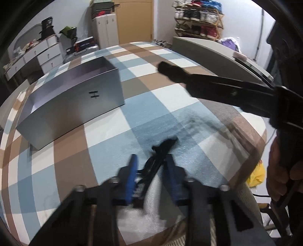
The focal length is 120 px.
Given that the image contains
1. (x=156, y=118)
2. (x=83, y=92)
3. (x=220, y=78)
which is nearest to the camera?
(x=220, y=78)

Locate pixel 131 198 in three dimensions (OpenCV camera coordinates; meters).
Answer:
(-0.014, 0.046, 0.066)

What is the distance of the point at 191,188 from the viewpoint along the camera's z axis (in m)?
0.065

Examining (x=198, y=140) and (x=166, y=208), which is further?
(x=198, y=140)

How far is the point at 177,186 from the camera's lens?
0.235 ft

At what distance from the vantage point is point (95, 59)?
0.175 meters

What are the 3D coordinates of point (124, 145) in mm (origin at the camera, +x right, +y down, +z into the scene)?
(-33, 20, 139)

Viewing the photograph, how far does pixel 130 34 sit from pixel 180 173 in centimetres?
243.7

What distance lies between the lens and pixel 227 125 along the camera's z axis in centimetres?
15.8

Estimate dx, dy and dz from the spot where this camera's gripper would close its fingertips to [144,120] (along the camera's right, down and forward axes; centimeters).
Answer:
(-1.0, -4.7, 3.2)

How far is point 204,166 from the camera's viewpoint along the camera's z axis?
0.399ft

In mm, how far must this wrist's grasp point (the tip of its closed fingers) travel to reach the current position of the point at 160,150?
15

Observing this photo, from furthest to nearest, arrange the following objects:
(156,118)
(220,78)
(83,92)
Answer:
(156,118) → (83,92) → (220,78)

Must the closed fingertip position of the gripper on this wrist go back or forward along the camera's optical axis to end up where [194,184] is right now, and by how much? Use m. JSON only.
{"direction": "back", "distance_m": 0.061}

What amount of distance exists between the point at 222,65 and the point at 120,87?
0.345 meters

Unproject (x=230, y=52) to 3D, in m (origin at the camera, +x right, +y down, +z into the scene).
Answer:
(0.343, -0.333, 0.336)

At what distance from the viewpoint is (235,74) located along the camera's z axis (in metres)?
0.264

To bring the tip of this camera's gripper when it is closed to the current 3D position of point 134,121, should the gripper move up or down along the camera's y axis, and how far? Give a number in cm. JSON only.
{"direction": "up", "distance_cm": 4.6}

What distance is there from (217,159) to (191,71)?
0.771 feet

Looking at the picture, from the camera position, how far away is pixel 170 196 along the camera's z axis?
0.339 ft

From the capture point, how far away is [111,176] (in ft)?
0.379

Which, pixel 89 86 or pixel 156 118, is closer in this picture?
pixel 89 86

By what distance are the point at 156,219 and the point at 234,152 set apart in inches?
5.16

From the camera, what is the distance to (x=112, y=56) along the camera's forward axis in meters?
0.345

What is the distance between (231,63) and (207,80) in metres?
0.333

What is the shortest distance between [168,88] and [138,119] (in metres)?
0.092

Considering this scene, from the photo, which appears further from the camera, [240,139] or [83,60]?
[83,60]
